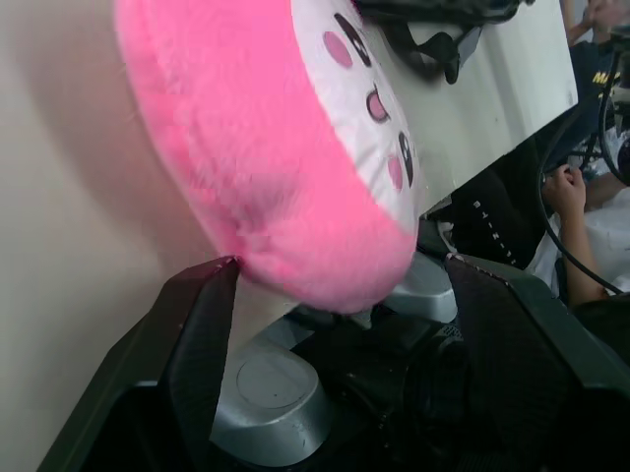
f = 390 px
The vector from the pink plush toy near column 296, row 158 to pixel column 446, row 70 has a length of 20 centimetres.
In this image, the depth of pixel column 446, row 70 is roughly 24 centimetres.
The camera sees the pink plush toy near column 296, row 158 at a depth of 8 centimetres.
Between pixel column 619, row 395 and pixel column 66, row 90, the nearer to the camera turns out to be pixel column 619, row 395.
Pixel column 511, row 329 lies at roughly 7 centimetres from the camera.
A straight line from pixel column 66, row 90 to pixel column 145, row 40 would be 4 centimetres long.
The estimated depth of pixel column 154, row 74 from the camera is 8 centimetres.
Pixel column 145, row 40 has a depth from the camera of 8 centimetres.
